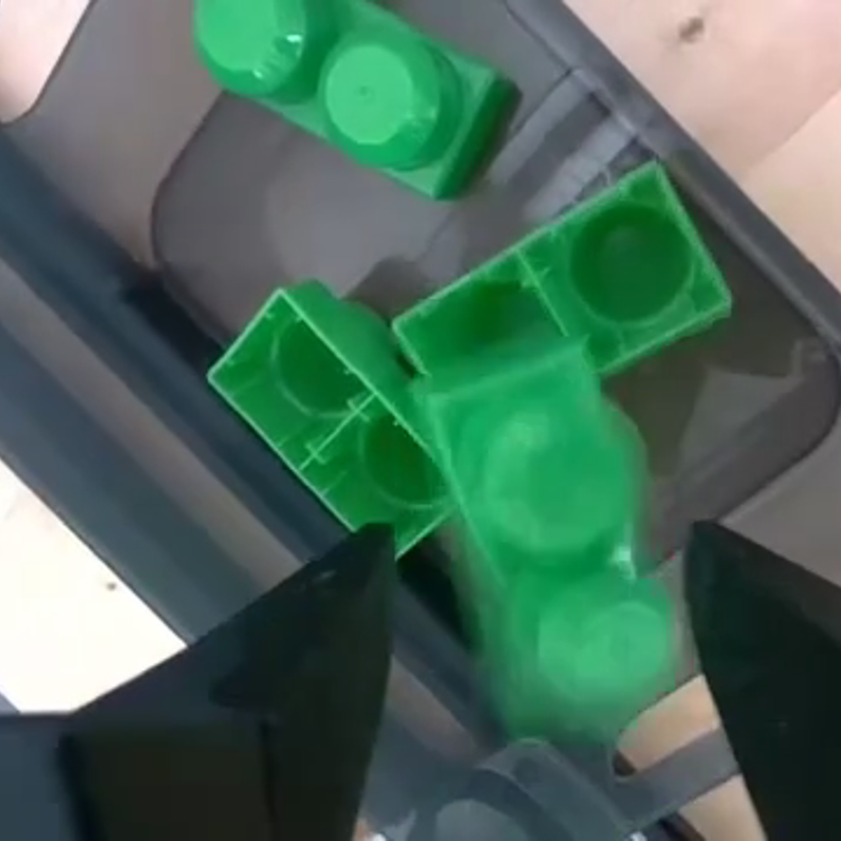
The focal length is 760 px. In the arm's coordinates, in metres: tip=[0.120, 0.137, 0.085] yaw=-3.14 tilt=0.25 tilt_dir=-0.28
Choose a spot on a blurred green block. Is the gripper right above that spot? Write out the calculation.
Blurred green block: pixel (554, 550)
Spot straight below the gripper: (579, 468)
Error right in the picture ≈ -0.004 m
Error up in the picture ≈ -0.017 m
Picture right, in the arm's axes = (cos(yaw), sin(yaw)) = (cos(-3.14), sin(-3.14)) = (-1.000, -0.002)
Picture up, in the arm's axes = (-sin(yaw), cos(yaw)) = (0.002, -1.000)
Move = error right * picture right + error up * picture up = -0.004 * (-1.000, -0.002) + (-0.017) * (0.002, -1.000) = (0.004, 0.017) m
Goal = tip + move = (0.120, 0.137) + (0.004, 0.017) = (0.124, 0.154) m
Length of the move = sqrt(0.004^2 + 0.017^2) = 0.017 m
Lined up (within 0.02 m)? 0.017 < 0.02, so yes
